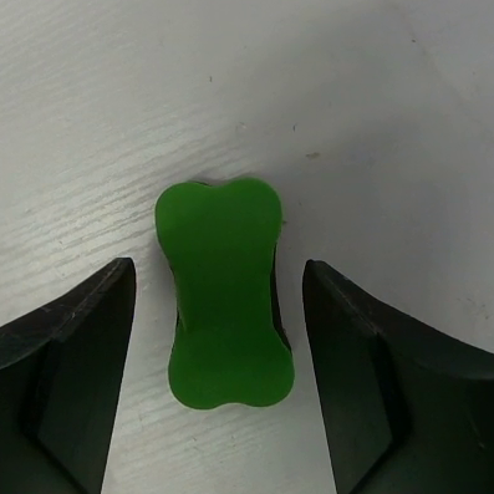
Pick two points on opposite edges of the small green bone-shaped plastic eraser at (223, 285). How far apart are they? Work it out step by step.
Real span: about 6.8 cm
Endpoints: (215, 184), (233, 403)
Span in pixels = sqrt((233 - 215)^2 + (403 - 184)^2) = 220 px
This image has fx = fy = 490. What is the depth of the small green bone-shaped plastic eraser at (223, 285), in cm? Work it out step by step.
Distance from the camera = focal length * real span / span in pixels = 490 * 6.8 / 220 = 15.1 cm
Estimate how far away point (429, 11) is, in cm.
15.4
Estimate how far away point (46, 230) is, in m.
0.17
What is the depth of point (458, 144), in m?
0.16
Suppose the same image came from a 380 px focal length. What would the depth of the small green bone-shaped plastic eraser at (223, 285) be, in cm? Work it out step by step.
Distance from the camera = focal length * real span / span in pixels = 380 * 6.8 / 220 = 11.7 cm
